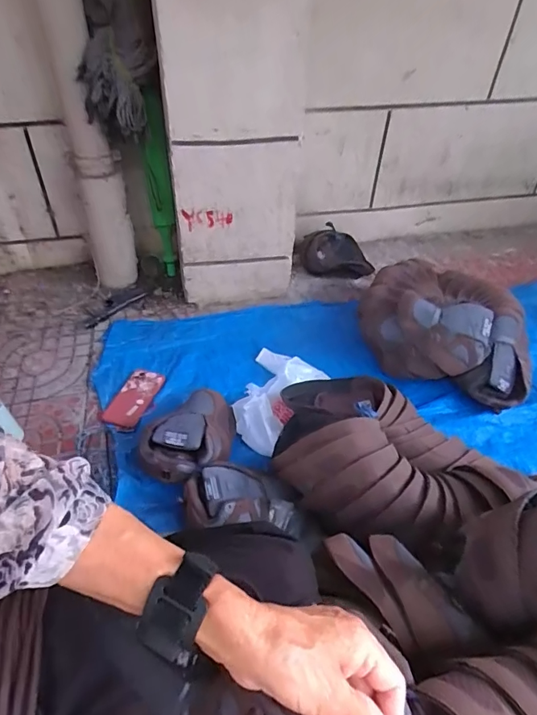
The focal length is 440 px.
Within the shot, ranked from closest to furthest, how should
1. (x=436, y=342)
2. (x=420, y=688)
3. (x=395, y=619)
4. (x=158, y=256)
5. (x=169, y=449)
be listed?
1. (x=420, y=688)
2. (x=395, y=619)
3. (x=169, y=449)
4. (x=436, y=342)
5. (x=158, y=256)

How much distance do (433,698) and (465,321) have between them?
0.77 m

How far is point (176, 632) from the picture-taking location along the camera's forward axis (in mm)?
259

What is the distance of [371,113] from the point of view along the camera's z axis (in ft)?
4.08

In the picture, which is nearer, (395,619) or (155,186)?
(395,619)

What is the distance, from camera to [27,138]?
1.16m

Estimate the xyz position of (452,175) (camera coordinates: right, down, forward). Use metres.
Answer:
(0.606, -0.604, 1.467)

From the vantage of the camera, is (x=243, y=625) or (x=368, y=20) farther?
(x=368, y=20)

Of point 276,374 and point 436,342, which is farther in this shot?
point 276,374

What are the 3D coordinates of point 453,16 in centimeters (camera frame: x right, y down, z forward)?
(46.4, -86.3, 111.3)

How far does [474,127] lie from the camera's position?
135.8 cm

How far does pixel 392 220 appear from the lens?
4.956ft

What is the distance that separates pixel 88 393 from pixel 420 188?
47.65 inches

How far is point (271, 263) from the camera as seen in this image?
122.8cm

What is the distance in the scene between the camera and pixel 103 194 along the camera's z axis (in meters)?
1.12

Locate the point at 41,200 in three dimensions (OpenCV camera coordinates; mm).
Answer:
(-681, -472, 1279)

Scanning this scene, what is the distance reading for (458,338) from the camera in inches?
36.32

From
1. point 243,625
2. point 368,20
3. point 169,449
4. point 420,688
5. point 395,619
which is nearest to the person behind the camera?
point 243,625

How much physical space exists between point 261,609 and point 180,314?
107.1 cm

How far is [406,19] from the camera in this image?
108.4 cm

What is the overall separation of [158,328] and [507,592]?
38.19 inches

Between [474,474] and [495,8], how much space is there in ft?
3.86

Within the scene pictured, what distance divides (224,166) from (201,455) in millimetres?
687
